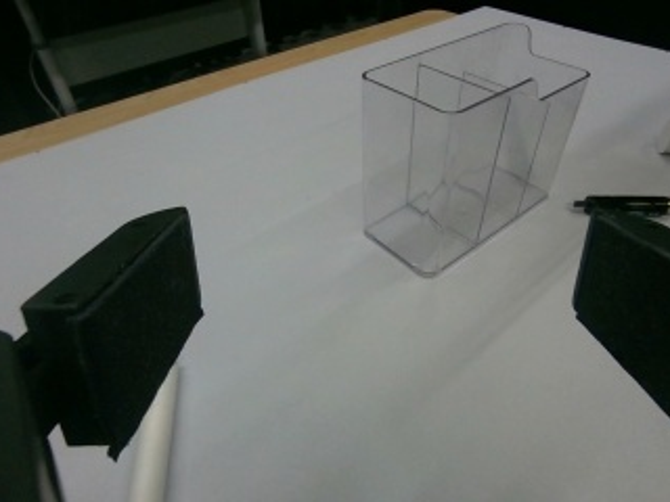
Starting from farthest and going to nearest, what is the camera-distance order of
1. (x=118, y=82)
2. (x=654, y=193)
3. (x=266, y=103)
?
1. (x=118, y=82)
2. (x=266, y=103)
3. (x=654, y=193)

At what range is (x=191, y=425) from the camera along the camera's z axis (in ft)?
0.67

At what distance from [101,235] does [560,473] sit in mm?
295

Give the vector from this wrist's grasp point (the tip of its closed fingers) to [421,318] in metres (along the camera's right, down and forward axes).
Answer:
(0.032, 0.034, 0.129)

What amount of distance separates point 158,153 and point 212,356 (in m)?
0.22

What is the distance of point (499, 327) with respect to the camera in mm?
233

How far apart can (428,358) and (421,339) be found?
0.01 metres

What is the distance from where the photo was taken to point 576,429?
19.1cm

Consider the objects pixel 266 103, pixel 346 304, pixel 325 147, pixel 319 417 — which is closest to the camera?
pixel 319 417

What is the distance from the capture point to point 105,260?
78 mm

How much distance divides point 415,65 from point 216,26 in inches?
72.22

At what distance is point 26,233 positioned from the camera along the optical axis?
31.3 centimetres

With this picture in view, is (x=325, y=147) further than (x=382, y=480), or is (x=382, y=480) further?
(x=325, y=147)

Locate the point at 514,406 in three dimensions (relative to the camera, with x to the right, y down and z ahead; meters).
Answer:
(0.081, 0.070, 0.200)

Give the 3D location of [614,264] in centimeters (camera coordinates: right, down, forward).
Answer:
(5.0, 0.2, 7.9)

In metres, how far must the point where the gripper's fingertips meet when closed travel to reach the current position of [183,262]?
0.05

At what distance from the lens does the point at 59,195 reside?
0.34m

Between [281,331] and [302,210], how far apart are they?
103 millimetres

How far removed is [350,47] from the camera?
0.60m

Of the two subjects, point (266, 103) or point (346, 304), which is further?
point (266, 103)

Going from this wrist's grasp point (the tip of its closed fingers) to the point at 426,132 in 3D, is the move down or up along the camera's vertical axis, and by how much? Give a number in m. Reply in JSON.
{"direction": "up", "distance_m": 0.056}

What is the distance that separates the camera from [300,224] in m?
0.30

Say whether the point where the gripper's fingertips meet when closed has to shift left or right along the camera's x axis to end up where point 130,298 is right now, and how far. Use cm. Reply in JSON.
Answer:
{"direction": "left", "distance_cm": 4.8}

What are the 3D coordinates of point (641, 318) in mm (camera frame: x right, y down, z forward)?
(52, 12, 75)

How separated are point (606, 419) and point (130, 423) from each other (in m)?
0.20

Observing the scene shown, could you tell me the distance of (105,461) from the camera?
19.4cm

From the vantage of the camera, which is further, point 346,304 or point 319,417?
point 346,304
